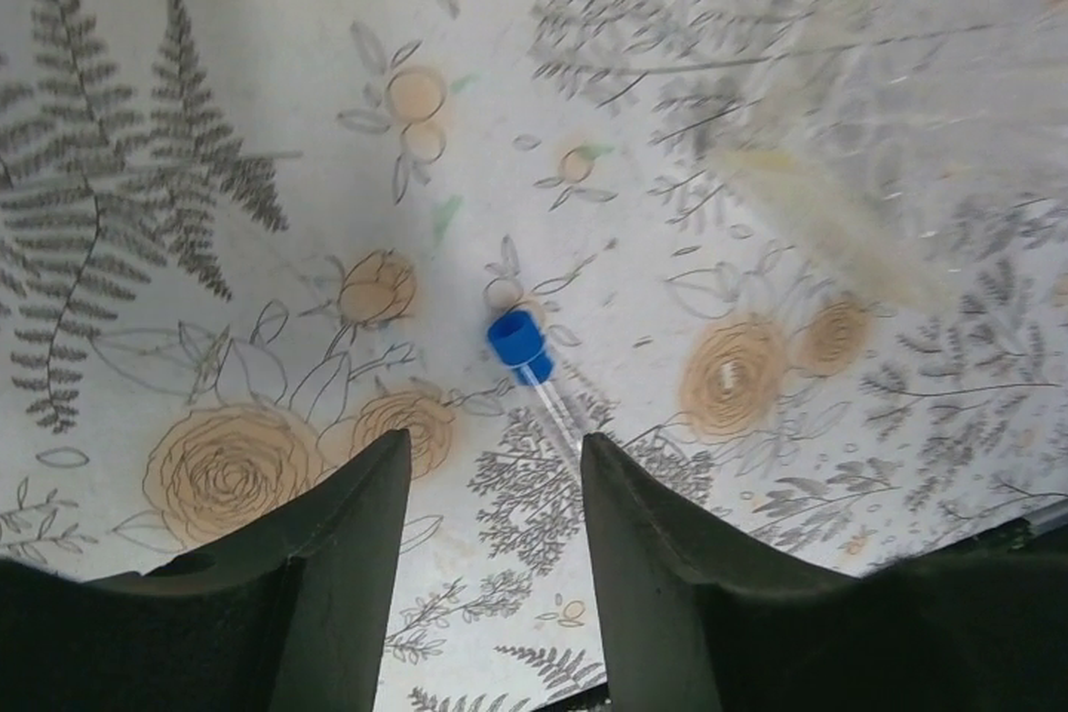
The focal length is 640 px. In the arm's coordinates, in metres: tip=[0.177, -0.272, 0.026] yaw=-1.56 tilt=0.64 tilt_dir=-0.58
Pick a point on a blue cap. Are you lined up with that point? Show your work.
Blue cap: pixel (513, 334)
Spot straight below the gripper: (464, 405)
Offset right in the picture: about 0.010 m
Offset up in the picture: about 0.021 m
Picture right, in the arm's axes = (cos(yaw), sin(yaw)) = (cos(-1.56), sin(-1.56)) = (0.011, -1.000)
Picture up, in the arm's axes = (-sin(yaw), cos(yaw)) = (1.000, 0.011)
Move = offset right * picture right + offset up * picture up = 0.010 * (0.011, -1.000) + 0.021 * (1.000, 0.011) = (0.021, -0.010) m
New position = tip + move = (0.177, -0.272) + (0.021, -0.010) = (0.198, -0.282) m
Length of the move = sqrt(0.021^2 + (-0.010)^2) = 0.023 m
Lined up (within 0.02 m)? 0.023 >= 0.02, so no
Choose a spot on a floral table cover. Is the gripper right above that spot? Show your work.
Floral table cover: pixel (226, 206)
Spot straight below the gripper: (464, 405)
Offset right in the picture: about -0.052 m
Offset up in the picture: about 0.054 m
Picture right, in the arm's axes = (cos(yaw), sin(yaw)) = (cos(-1.56), sin(-1.56)) = (0.011, -1.000)
Picture up, in the arm's axes = (-sin(yaw), cos(yaw)) = (1.000, 0.011)
Move = offset right * picture right + offset up * picture up = -0.052 * (0.011, -1.000) + 0.054 * (1.000, 0.011) = (0.053, 0.053) m
New position = tip + move = (0.177, -0.272) + (0.053, 0.053) = (0.230, -0.219) m
Length of the move = sqrt(0.053^2 + 0.053^2) = 0.075 m
Lined up (within 0.02 m)? 0.075 >= 0.02, so no
